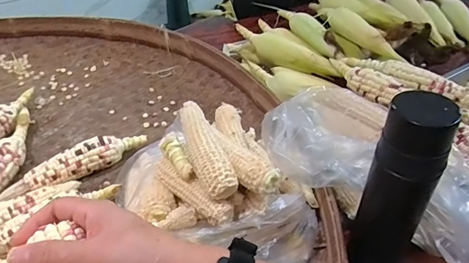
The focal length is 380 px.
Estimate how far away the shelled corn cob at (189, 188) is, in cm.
42.3
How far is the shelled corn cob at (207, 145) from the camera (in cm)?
44.0
